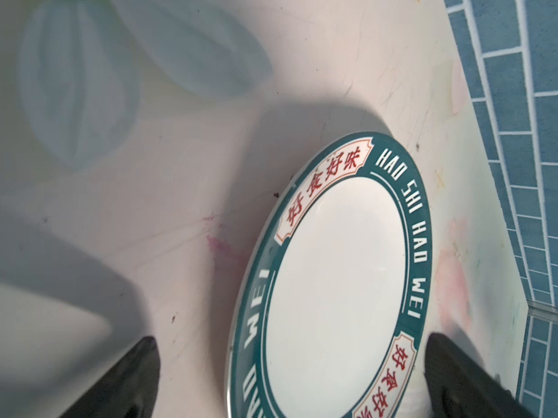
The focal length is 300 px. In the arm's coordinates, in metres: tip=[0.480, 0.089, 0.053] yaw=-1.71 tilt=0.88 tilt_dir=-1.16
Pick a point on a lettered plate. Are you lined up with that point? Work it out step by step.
Lettered plate: pixel (333, 299)
Spot straight below the gripper: (244, 323)
Gap right in the picture ≈ 0.078 m
Gap up in the picture ≈ -0.021 m (measured parallel to the ground, though from here the point appears above the landing spot)
Picture right, in the arm's axes = (cos(yaw), sin(yaw)) = (cos(-1.71), sin(-1.71)) = (-0.139, -0.990)
Picture up, in the arm's axes = (-sin(yaw), cos(yaw)) = (0.990, -0.139)
Move = gap right × picture right + gap up × picture up = 0.078 × (-0.139, -0.990) + (-0.021) × (0.990, -0.139) = (-0.032, -0.074) m
Goal = tip + move = (0.480, 0.089) + (-0.032, -0.074) = (0.448, 0.015) m
Distance to move = √((-0.032)² + (-0.074)²) = 0.081 m
Lined up (within 0.02 m)? 0.081 ≥ 0.02, so no
